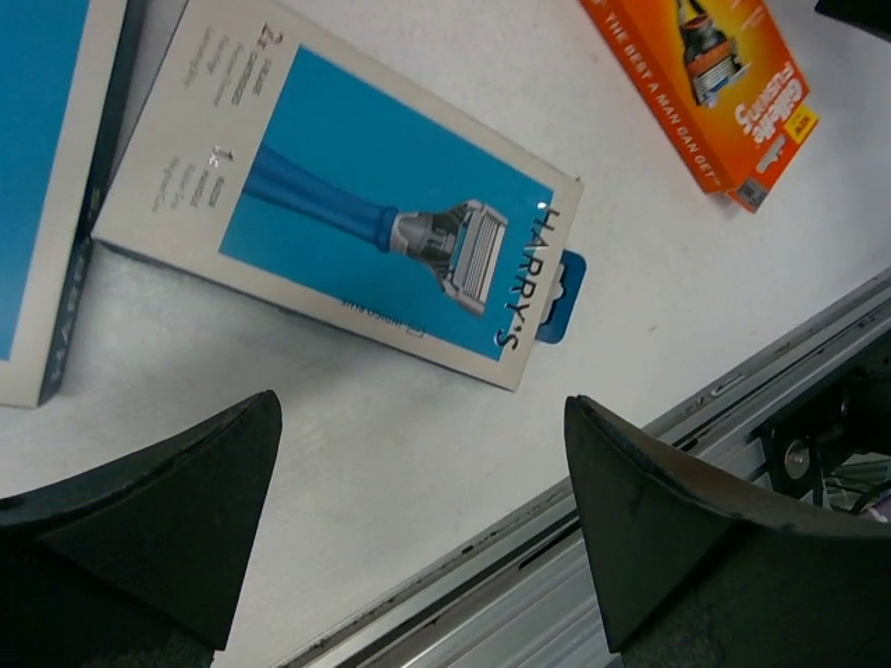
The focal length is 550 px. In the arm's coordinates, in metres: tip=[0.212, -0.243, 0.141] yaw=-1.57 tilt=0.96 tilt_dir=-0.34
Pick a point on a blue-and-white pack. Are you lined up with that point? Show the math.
Blue-and-white pack: pixel (293, 173)
Spot straight below the gripper: (323, 373)
Error right in the picture ≈ -0.021 m
Error up in the picture ≈ 0.082 m
Picture right, in the arm's axes = (cos(yaw), sin(yaw)) = (cos(-1.57), sin(-1.57)) = (0.001, -1.000)
Picture up, in the arm's axes = (-sin(yaw), cos(yaw)) = (1.000, 0.001)
Move = error right * picture right + error up * picture up = -0.021 * (0.001, -1.000) + 0.082 * (1.000, 0.001) = (0.082, 0.021) m
Goal = tip + move = (0.212, -0.243) + (0.082, 0.021) = (0.294, -0.222) m
Length of the move = sqrt(0.082^2 + 0.021^2) = 0.085 m
Lined up (within 0.02 m)? 0.085 >= 0.02, so no
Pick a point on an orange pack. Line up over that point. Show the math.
Orange pack: pixel (710, 63)
Spot straight below the gripper: (323, 373)
Error right in the picture ≈ 0.221 m
Error up in the picture ≈ 0.182 m
Picture right, in the arm's axes = (cos(yaw), sin(yaw)) = (cos(-1.57), sin(-1.57)) = (0.001, -1.000)
Picture up, in the arm's axes = (-sin(yaw), cos(yaw)) = (1.000, 0.001)
Move = error right * picture right + error up * picture up = 0.221 * (0.001, -1.000) + 0.182 * (1.000, 0.001) = (0.182, -0.221) m
Goal = tip + move = (0.212, -0.243) + (0.182, -0.221) = (0.394, -0.464) m
Length of the move = sqrt(0.182^2 + (-0.221)^2) = 0.286 m
Already lined up (within 0.02 m)? 0.286 >= 0.02, so no
